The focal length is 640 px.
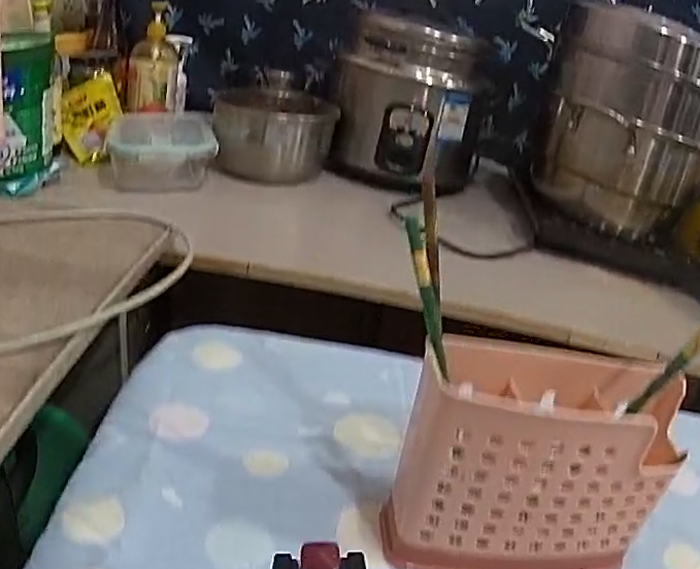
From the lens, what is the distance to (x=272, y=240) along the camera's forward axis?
0.728 metres

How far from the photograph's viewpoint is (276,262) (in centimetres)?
68.5

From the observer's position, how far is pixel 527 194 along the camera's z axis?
94.2cm

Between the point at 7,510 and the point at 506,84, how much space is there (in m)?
1.063

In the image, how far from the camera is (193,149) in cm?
78.9

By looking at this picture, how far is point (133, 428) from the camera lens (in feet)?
1.522

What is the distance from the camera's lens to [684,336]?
2.405ft

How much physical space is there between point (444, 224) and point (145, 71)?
0.544m

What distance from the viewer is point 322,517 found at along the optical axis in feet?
1.368

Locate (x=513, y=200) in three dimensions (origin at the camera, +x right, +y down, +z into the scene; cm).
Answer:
(27.9, -15.0, 106.1)

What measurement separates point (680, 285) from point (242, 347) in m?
0.678

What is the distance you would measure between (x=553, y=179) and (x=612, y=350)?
0.311 meters

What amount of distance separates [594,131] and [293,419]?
57.7 centimetres

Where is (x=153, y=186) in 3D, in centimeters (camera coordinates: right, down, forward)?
(-25.4, -13.5, 80.0)

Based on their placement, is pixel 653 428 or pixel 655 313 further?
pixel 655 313

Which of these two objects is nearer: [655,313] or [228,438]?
[228,438]

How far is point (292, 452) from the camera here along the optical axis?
47.1 cm

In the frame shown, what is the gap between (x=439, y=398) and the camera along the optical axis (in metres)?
0.333

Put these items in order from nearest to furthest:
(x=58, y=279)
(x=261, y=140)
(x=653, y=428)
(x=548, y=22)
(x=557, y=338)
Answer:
(x=653, y=428), (x=58, y=279), (x=557, y=338), (x=261, y=140), (x=548, y=22)

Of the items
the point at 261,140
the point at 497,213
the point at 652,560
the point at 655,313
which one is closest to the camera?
the point at 652,560

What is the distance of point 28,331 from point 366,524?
296mm

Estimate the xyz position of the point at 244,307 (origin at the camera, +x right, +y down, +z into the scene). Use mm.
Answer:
(-122, 26, 736)

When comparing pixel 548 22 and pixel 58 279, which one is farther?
pixel 548 22
